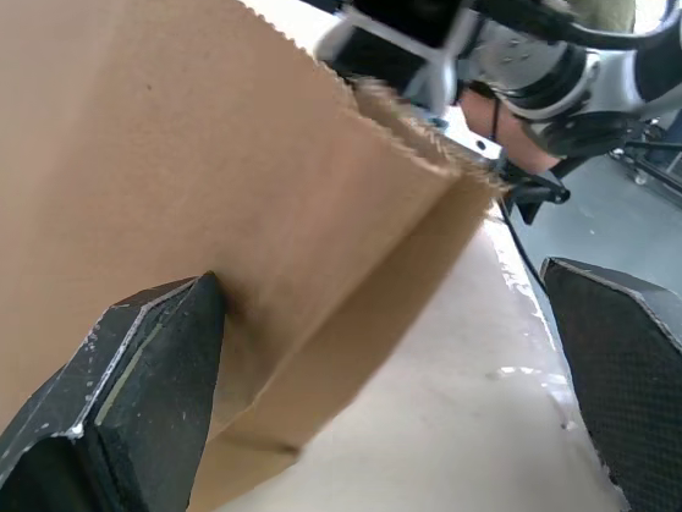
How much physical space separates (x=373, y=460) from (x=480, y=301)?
15.2cm

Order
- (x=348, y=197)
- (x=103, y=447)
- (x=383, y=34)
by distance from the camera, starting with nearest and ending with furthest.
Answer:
(x=103, y=447) < (x=348, y=197) < (x=383, y=34)

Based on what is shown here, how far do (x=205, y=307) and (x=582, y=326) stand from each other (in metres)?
0.066

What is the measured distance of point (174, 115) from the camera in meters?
0.097

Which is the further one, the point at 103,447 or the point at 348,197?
the point at 348,197

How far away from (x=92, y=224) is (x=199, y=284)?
41mm

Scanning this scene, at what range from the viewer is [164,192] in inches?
3.87

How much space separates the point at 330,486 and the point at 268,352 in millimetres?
124

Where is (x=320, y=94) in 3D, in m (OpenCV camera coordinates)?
(-0.003, -0.026, 0.079)

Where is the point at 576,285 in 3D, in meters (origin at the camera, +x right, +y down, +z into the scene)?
(0.042, 0.005, 0.087)

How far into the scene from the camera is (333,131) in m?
0.078

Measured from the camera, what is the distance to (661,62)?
1.011 feet

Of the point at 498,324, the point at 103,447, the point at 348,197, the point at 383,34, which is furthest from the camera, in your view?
the point at 498,324

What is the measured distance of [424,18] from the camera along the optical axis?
194 mm

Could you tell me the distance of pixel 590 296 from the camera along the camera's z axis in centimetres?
8.2

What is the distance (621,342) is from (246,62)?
0.254 feet

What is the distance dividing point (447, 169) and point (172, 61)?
0.061 metres

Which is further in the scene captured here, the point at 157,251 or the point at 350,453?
the point at 350,453

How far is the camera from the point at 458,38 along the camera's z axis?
210 mm

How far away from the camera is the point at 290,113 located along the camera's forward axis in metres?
0.082

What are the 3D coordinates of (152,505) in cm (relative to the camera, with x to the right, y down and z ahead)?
(-2.4, 3.2, 6.2)

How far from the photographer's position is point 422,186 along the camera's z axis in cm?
7.3

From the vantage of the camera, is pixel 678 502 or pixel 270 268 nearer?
pixel 678 502
